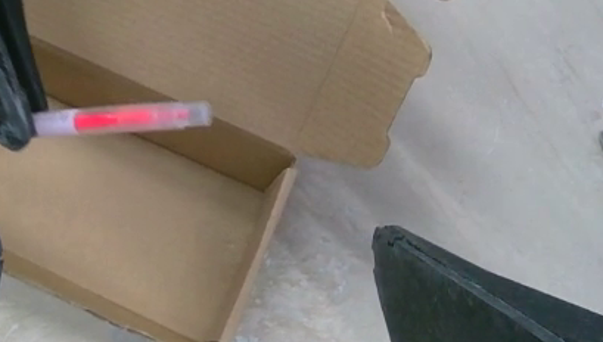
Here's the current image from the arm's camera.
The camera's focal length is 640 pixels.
Is the spot at [599, 229] more than 31 cm from where the picture was taken?
=> Yes.
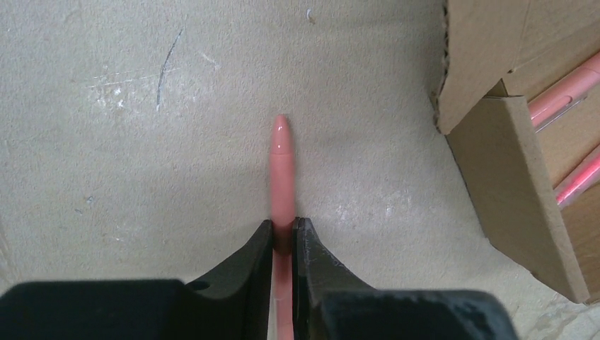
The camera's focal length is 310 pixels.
Is the spot at [442, 104] more than 4 cm from where the picture was taken?
=> Yes.
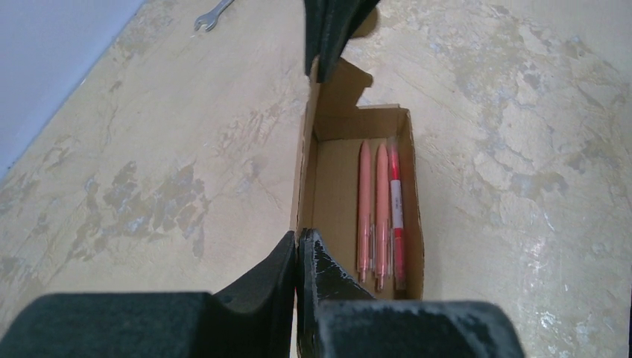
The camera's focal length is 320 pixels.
Is the spot at [368, 308] more than 6 cm from where the picture was taken?
=> No.
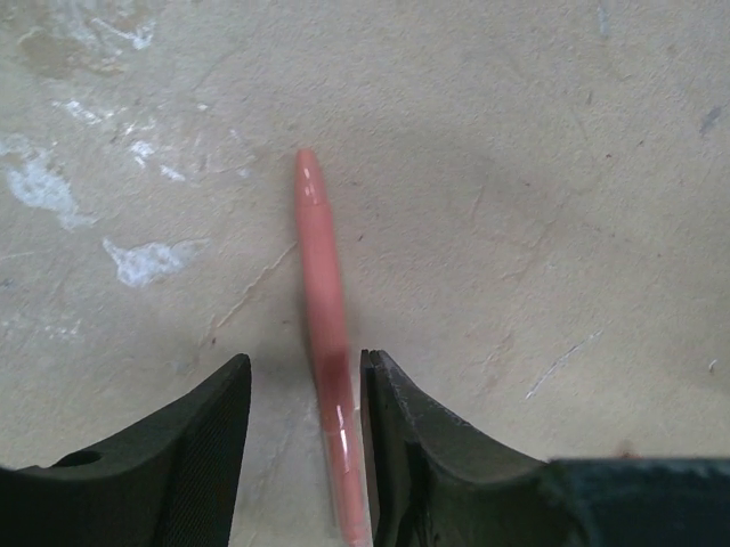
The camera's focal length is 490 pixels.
Is the spot at [157, 30] more than 5.9 cm from where the picture was taken?
=> Yes.
